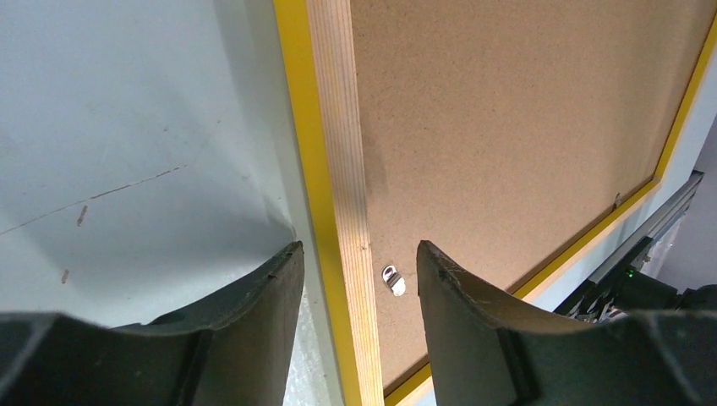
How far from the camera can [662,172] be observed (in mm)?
422

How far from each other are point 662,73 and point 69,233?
416 mm

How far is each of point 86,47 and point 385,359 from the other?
19.9 centimetres

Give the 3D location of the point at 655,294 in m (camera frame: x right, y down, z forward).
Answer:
(0.397, 0.123, 0.485)

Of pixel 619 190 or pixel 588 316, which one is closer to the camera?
pixel 619 190

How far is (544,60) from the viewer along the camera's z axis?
0.203 m

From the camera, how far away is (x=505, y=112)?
19.8cm

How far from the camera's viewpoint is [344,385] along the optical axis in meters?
0.205

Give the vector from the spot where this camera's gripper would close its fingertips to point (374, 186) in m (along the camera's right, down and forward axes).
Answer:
(0.008, -0.026, 0.010)

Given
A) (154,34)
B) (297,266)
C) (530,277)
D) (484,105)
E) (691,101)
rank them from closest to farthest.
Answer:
(154,34) → (297,266) → (484,105) → (530,277) → (691,101)

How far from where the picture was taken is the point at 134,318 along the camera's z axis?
12.4 centimetres

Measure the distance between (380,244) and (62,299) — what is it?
0.392 feet

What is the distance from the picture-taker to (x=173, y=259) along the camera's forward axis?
0.124 m

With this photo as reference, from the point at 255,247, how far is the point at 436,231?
101 millimetres

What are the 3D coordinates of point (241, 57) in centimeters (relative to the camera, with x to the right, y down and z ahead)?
(-3.7, -4.5, 11.2)

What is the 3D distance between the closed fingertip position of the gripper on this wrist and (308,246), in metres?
0.023

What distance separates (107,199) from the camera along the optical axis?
10.5 cm

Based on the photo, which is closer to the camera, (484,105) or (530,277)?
(484,105)

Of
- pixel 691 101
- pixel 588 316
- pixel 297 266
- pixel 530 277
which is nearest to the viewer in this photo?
pixel 297 266

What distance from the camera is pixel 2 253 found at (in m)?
0.095

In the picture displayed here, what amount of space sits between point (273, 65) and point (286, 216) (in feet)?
0.188

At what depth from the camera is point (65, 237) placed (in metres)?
0.102

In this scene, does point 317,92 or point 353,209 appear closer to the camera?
point 317,92

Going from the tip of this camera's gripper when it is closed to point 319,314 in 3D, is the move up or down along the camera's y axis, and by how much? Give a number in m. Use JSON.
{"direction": "down", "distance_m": 0.036}

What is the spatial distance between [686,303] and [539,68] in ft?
1.533

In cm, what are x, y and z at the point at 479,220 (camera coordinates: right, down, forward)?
(7.3, 1.0, 22.3)

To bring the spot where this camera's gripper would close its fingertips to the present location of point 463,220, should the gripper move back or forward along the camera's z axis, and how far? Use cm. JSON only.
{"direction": "forward", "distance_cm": 6.3}
